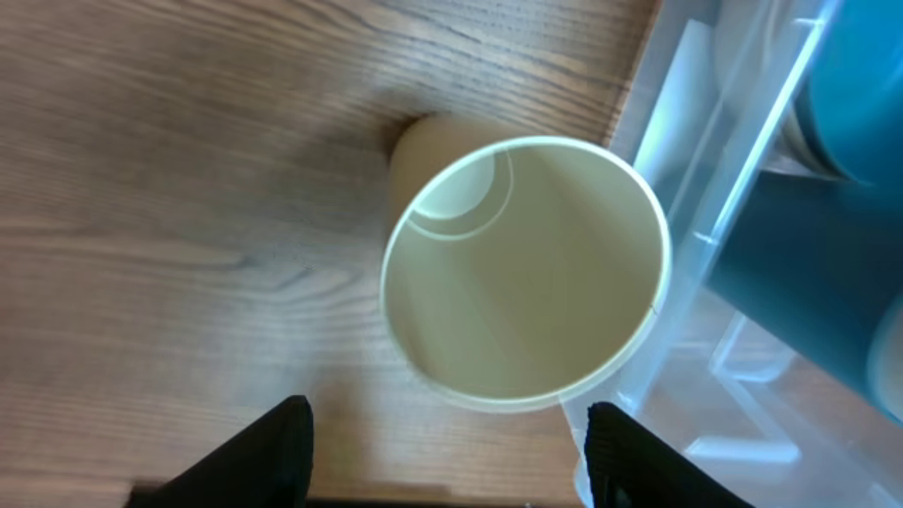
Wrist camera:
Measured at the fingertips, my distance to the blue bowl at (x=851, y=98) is 331 millimetres.
